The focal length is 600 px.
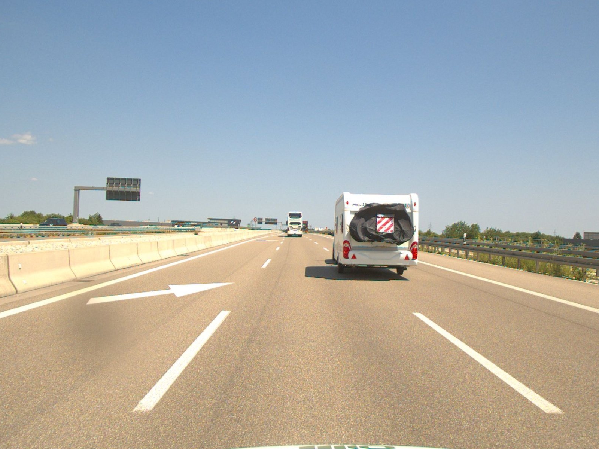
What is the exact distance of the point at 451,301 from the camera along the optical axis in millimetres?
12884

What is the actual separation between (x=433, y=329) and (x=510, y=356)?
198 cm

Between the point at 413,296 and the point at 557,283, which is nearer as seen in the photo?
the point at 413,296

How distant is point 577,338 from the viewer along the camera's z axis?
28.3 feet

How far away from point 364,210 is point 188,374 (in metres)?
10.8

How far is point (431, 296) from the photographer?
13676mm

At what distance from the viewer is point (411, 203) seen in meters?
16.4

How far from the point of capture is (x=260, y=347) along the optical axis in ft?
25.2

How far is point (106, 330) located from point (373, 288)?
8089 mm

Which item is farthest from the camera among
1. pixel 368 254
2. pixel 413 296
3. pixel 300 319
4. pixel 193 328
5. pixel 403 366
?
pixel 368 254

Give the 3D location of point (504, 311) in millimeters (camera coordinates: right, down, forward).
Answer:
(3841, 1564, 11241)

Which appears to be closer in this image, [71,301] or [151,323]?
[151,323]

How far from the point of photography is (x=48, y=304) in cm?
1162

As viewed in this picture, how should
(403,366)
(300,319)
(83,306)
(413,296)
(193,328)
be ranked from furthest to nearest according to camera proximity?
(413,296), (83,306), (300,319), (193,328), (403,366)

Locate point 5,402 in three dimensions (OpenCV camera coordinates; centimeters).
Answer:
(-254, 146, 530)

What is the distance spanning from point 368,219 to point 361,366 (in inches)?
393

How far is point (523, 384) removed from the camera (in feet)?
19.4

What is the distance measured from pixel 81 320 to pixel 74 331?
3.58 ft

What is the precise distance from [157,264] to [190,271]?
4.15 m

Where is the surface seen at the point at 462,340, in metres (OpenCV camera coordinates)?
(2.26, 1.53, 8.30)

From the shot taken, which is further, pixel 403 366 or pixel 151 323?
pixel 151 323

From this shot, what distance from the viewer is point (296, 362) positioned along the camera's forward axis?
6.88 meters

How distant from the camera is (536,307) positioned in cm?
1199
